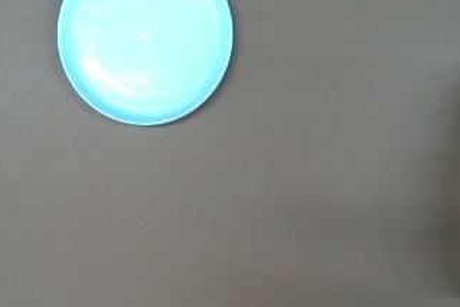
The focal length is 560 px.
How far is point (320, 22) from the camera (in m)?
0.596
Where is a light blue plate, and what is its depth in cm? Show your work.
Pixel: (144, 26)
Edges: (58, 33), (232, 33)
Span in pixels = 232 - 58 = 174 px
Physical span ~ 18.5 cm
Depth = focal length * physical span / span in pixels = 560 * 18.5 / 174 = 59.5 cm
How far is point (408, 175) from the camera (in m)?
0.618
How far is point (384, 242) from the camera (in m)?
0.632
